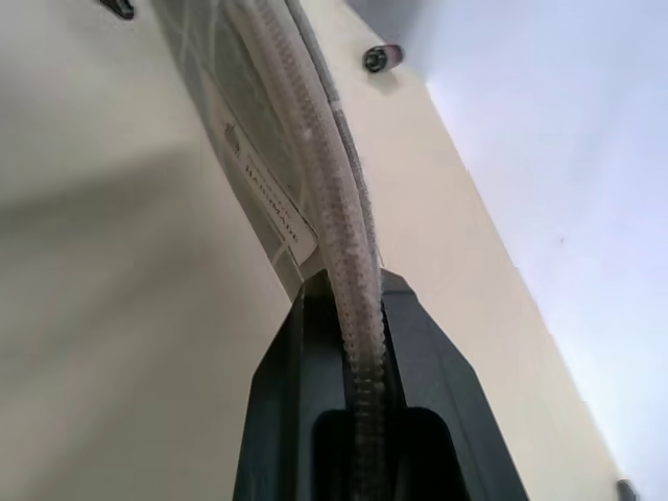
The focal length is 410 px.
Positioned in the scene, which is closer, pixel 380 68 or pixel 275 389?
pixel 275 389

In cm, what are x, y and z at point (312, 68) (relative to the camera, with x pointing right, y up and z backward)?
(-0.3, 2.8, -6.4)

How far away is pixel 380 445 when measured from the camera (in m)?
0.062

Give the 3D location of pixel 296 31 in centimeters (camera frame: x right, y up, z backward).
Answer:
(-0.5, 3.4, -6.3)

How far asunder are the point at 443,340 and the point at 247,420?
3.2cm

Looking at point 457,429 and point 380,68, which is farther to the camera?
point 380,68

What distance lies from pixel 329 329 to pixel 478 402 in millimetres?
24

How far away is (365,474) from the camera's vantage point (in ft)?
0.204

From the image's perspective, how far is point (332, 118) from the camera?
64 millimetres

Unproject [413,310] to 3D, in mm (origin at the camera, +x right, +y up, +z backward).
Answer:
(14, -10, -69)

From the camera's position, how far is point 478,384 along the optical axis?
0.061 metres

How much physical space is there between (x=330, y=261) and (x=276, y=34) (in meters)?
0.036

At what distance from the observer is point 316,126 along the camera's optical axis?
0.063 metres

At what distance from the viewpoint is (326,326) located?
65mm

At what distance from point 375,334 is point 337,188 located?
0.023 metres

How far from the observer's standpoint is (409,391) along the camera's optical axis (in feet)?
0.190

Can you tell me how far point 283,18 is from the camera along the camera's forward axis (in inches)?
2.47

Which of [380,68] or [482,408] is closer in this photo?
[482,408]

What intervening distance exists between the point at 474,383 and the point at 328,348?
0.073 feet

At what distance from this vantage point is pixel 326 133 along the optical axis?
0.063 metres
